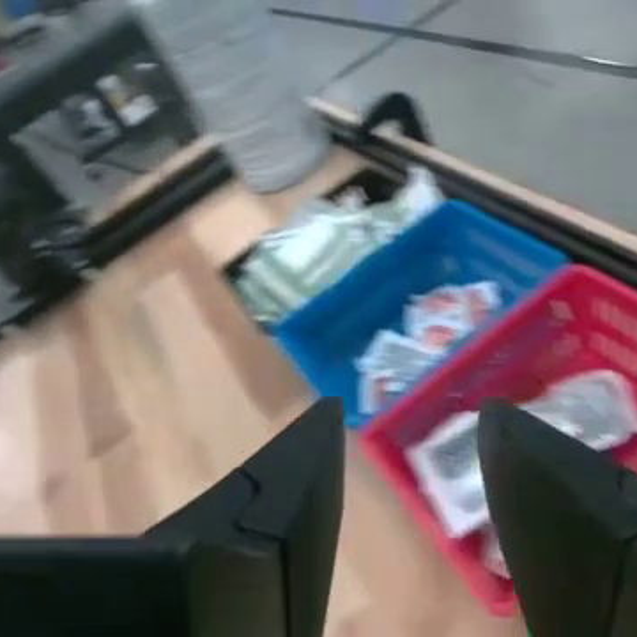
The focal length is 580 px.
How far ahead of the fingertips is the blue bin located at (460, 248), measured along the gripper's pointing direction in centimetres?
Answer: 30.0
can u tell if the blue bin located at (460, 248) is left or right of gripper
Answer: right
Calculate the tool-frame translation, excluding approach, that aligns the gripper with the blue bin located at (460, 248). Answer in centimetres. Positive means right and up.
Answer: 6.1, -3.8
